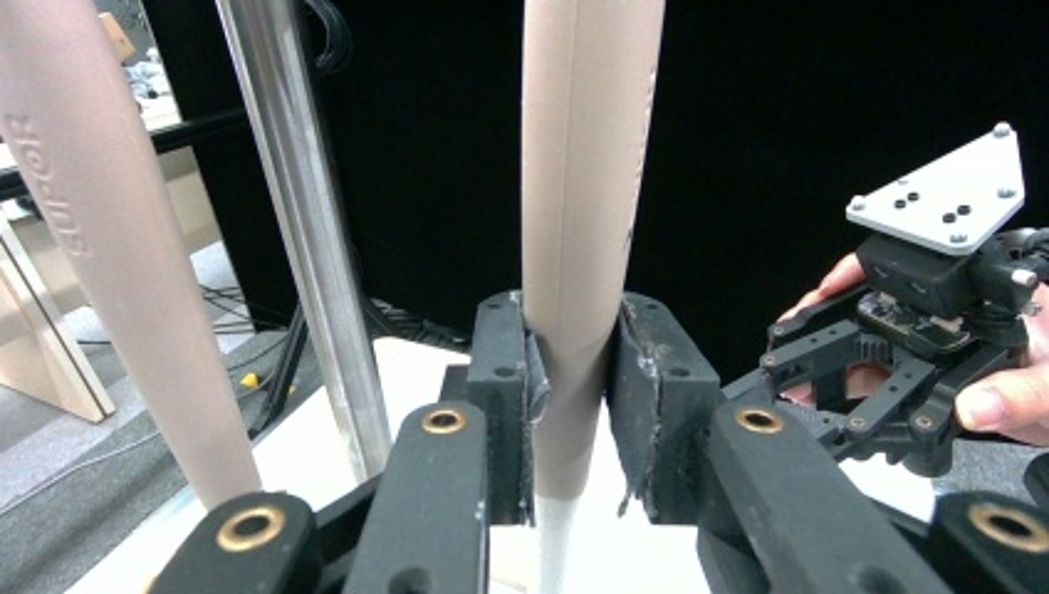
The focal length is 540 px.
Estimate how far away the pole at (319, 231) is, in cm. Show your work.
True size: about 1.6 cm
Endpoints: (285, 241), (343, 225)
Size in pixels = sqrt((343 - 285)^2 + (241 - 225)^2) = 60 px
Distance from the camera = focal length * true size / size in pixels = 540 * 1.6 / 60 = 14.4 cm
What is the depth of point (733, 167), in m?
1.014
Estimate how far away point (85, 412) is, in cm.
141.9
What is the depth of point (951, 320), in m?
0.230
